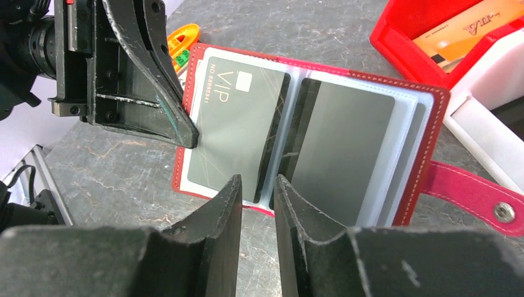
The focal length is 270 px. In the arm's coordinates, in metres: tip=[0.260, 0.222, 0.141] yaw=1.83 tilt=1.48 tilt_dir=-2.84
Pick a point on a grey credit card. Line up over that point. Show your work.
Grey credit card: pixel (245, 92)
Spot straight below the gripper: (318, 238)
Offset right in the image ~ 0.000 m
Offset up in the image ~ 0.050 m
Image right, in the arm's axes = (cos(yaw), sin(yaw)) = (cos(1.83), sin(1.83)) = (-0.256, 0.967)
Image up, in the arm's axes = (-sin(yaw), cos(yaw)) = (-0.967, -0.256)
Move = offset right * image right + offset up * image up = 0.000 * (-0.256, 0.967) + 0.050 * (-0.967, -0.256) = (-0.048, -0.013) m
New position = tip + move = (0.260, 0.222) + (-0.048, -0.013) = (0.212, 0.209) m
Distance to move = sqrt((-0.048)**2 + (-0.013)**2) = 0.050 m
Lined up already (within 0.02 m)? 0.050 >= 0.02, so no
